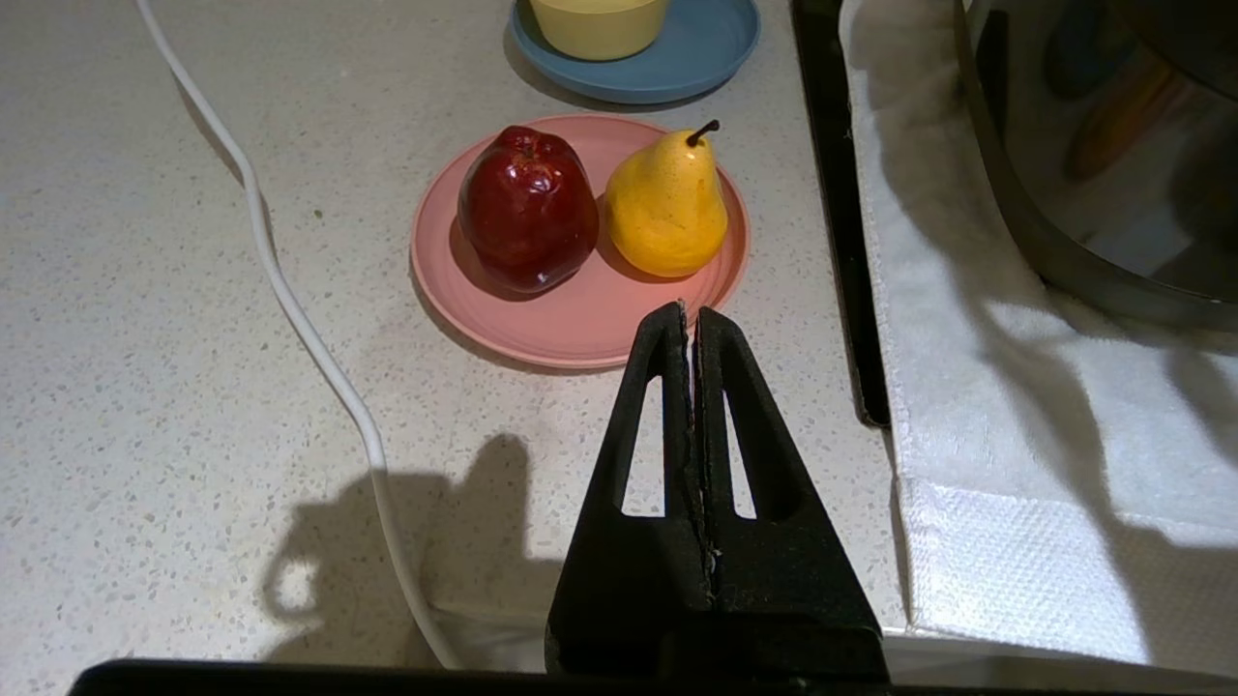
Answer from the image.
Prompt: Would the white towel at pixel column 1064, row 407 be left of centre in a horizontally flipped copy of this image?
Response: yes

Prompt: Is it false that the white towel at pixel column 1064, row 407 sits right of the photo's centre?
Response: no

